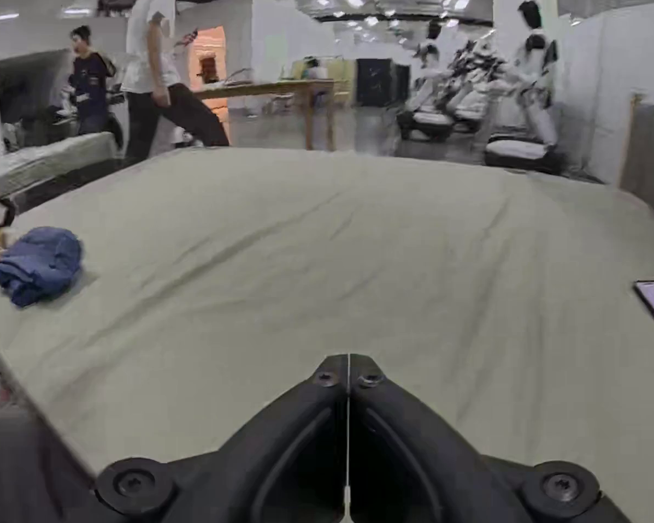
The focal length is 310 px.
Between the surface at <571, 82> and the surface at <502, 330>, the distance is 399 cm.
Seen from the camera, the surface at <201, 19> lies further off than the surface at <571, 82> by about 322 cm.
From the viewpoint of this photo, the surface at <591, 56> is 188 cm away.
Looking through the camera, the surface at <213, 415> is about 25 cm away.
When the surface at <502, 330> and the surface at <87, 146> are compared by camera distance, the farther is the surface at <87, 146>.
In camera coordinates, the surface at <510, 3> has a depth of 344 cm.
